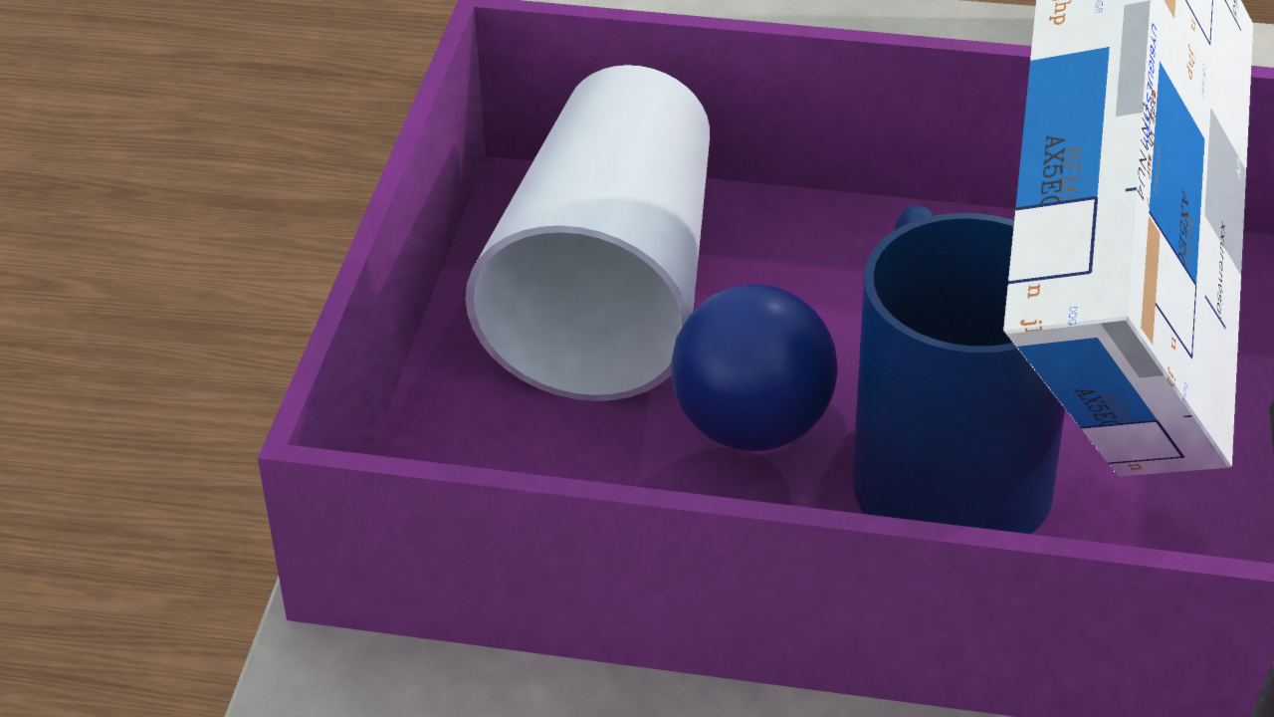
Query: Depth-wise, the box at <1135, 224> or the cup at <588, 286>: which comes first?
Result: The box
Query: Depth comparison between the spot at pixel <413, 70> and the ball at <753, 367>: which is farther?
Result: The spot at pixel <413, 70>
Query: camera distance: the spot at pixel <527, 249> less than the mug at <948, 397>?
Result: No
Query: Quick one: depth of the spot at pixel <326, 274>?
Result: 2370 millimetres
